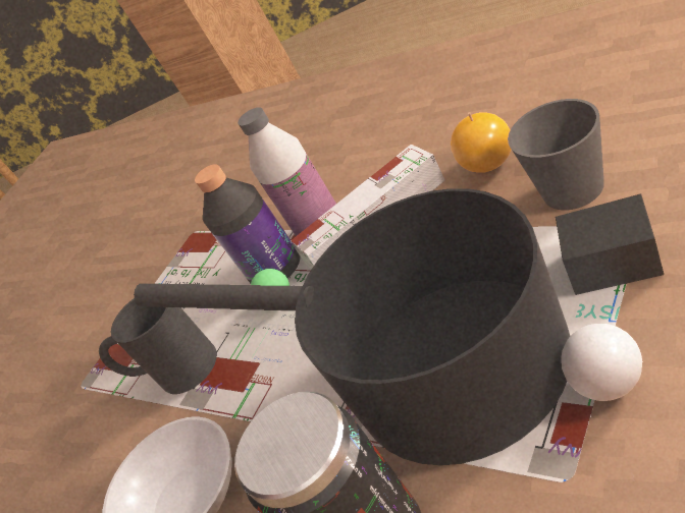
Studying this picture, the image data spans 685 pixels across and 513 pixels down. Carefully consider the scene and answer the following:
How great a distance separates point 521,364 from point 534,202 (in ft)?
0.873

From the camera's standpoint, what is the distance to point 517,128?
717 mm

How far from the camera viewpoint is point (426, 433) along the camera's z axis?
54.6 cm

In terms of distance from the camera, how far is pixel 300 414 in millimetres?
490

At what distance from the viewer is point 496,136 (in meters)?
0.775

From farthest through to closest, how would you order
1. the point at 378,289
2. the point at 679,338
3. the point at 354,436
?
1. the point at 378,289
2. the point at 679,338
3. the point at 354,436

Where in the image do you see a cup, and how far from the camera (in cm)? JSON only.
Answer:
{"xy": [567, 168], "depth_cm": 67.2}

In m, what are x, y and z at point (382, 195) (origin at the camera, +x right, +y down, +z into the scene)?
(0.044, -0.066, 0.802)

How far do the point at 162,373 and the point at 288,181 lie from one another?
0.783ft

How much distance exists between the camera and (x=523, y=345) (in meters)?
0.519

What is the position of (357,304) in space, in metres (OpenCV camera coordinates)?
(0.014, 0.044, 0.678)

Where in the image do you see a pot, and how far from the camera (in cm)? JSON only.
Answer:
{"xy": [421, 319], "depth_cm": 69.5}

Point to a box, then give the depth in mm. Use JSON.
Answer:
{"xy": [370, 197], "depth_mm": 807}

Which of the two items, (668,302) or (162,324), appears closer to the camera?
(668,302)

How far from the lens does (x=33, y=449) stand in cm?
82.6

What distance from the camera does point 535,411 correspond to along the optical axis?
1.827 ft

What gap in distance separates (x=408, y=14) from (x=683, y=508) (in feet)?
8.017

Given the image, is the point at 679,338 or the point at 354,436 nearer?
the point at 354,436

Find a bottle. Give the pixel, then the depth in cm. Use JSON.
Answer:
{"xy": [245, 225], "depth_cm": 78.6}

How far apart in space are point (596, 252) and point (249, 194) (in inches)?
14.33

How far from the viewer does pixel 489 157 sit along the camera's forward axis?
2.558ft
